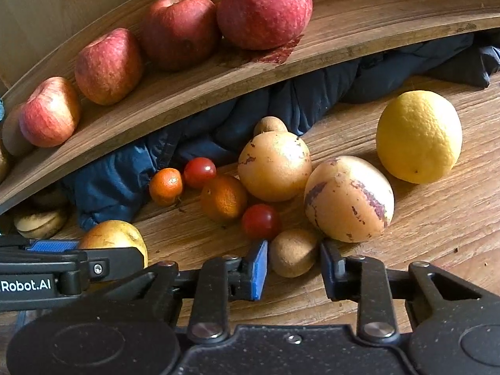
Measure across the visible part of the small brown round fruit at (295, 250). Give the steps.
Physical size: about 2.7 cm
Opposite edges: (295, 227), (295, 277)
Apparent size = 277 - 227 = 50 px
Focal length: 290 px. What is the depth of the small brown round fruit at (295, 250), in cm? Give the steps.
Depth = focal length * physical size / apparent size = 290 * 2.7 / 50 = 15.7 cm
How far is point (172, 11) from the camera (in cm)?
17.5
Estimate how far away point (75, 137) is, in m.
0.204
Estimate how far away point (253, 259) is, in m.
0.106
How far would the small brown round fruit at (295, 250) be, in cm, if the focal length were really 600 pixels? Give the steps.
Depth = focal length * physical size / apparent size = 600 * 2.7 / 50 = 32.4 cm
